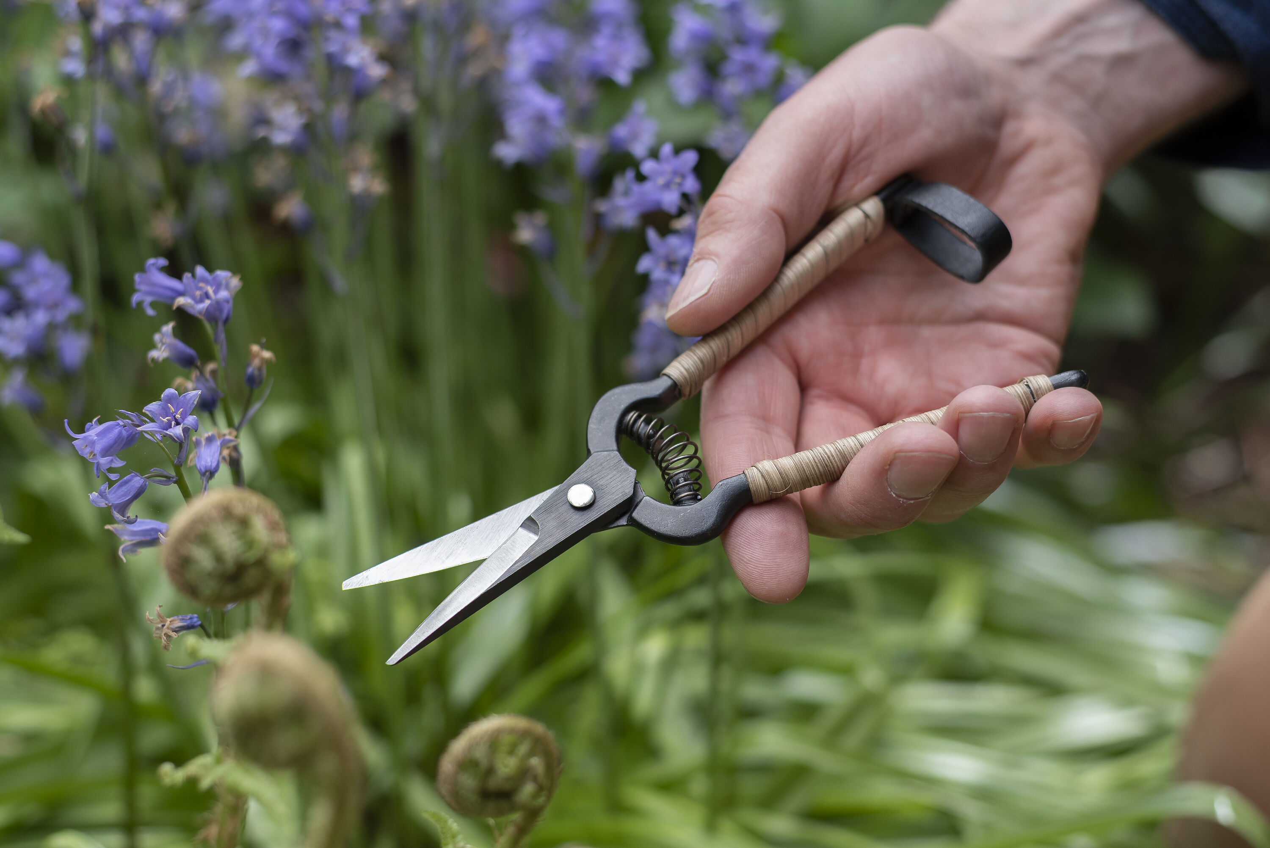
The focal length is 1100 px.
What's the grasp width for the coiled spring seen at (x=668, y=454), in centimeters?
about 1.1cm

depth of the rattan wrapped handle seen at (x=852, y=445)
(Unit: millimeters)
about 256mm

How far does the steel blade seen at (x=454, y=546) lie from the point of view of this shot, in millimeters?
about 249mm

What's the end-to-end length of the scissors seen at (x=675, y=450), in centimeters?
about 17.7cm

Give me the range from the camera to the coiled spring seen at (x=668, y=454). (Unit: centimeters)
about 26.2cm

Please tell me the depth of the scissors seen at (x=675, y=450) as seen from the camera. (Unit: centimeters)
about 26.4cm

